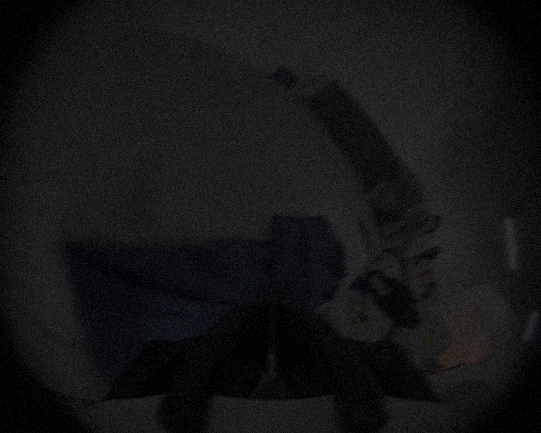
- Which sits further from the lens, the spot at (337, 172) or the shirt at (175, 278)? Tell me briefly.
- Farther: the spot at (337, 172)
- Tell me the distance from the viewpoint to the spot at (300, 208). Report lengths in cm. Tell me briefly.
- 35.0 centimeters, roughly.
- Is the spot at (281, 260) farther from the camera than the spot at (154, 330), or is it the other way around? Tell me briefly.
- Farther: the spot at (281, 260)
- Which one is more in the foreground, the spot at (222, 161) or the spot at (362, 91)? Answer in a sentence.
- The spot at (222, 161) is nearer the lens.
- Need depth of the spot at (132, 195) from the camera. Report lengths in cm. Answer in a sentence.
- I'd say 13.7 centimeters.
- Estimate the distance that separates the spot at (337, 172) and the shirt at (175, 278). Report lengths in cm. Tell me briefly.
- Just about 68.8 centimeters.
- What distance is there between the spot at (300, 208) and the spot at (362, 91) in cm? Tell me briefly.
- roughly 154.4 centimeters
